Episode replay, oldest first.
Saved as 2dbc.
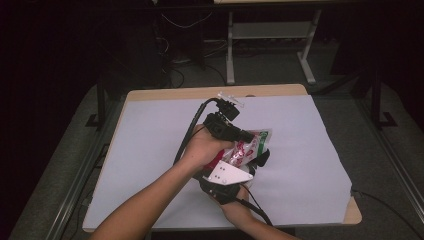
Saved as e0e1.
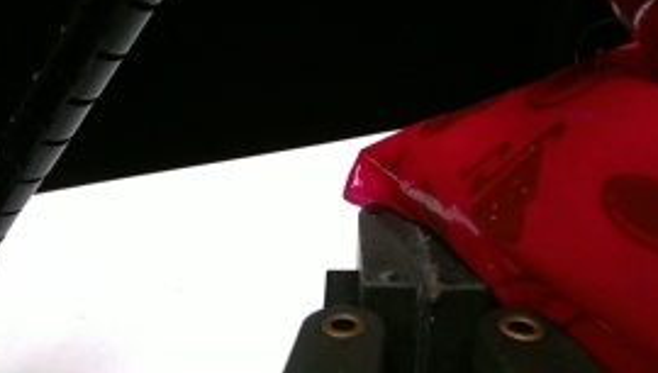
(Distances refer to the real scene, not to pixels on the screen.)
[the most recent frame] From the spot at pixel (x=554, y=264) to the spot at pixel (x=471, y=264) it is 1.5 cm.
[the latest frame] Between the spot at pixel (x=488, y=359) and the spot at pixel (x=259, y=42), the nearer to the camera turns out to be the spot at pixel (x=488, y=359).
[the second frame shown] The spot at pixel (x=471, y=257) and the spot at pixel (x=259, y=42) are 40.7 cm apart.
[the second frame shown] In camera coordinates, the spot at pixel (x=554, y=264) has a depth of 7.0 cm.
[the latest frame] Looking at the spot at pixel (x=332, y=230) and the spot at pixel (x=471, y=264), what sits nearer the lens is the spot at pixel (x=471, y=264).
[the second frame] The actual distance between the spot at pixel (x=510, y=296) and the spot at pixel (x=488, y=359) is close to 1.5 cm.
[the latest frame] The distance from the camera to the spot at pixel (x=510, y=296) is 7.8 cm.
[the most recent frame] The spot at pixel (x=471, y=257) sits 8.3 cm from the camera.
